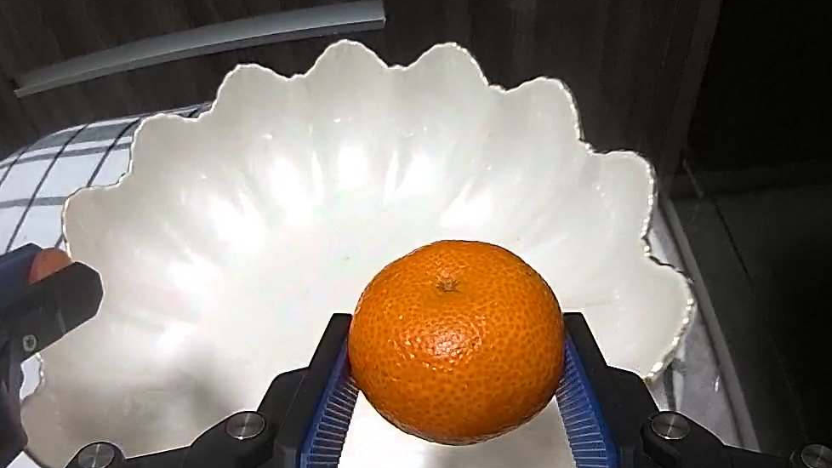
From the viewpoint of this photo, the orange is 9.2 centimeters away.
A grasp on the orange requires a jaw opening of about 4.4 centimeters.
